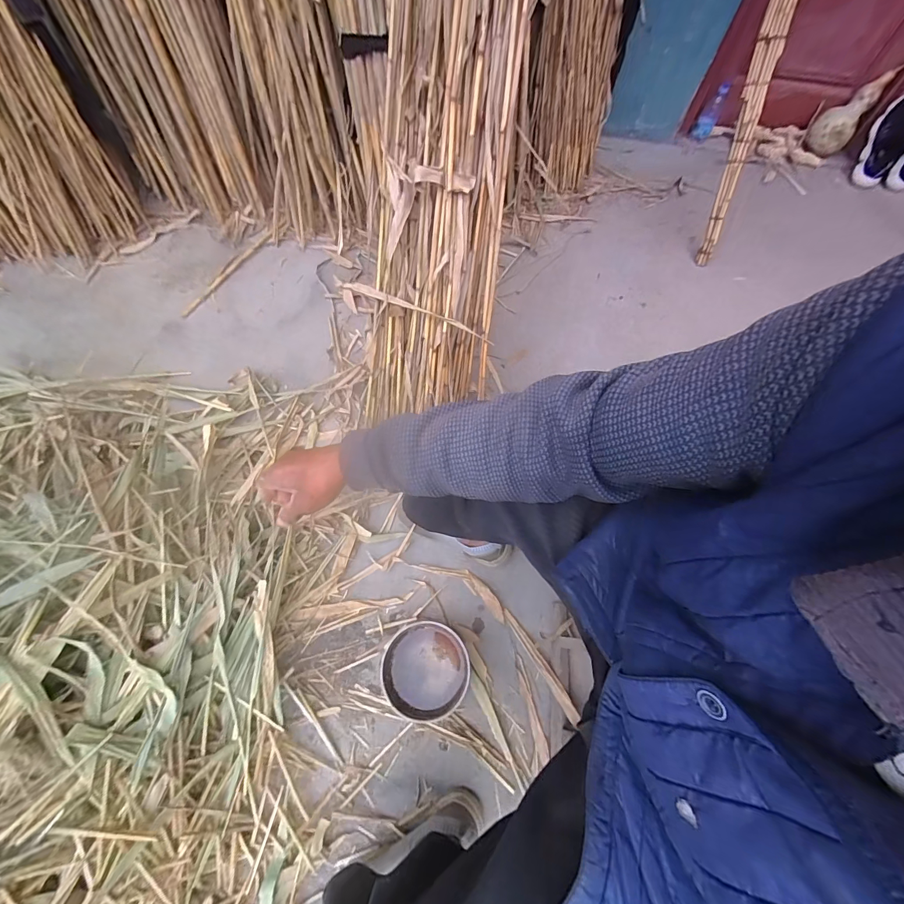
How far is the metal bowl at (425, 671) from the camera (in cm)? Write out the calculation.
Edges: (425, 620), (425, 722)
Physical span: about 19.6 cm
Span in pixels = 722 - 620 = 102 px
Focal length: about 390 px
Depth = focal length * physical span / span in pixels = 390 * 19.6 / 102 = 74.9 cm
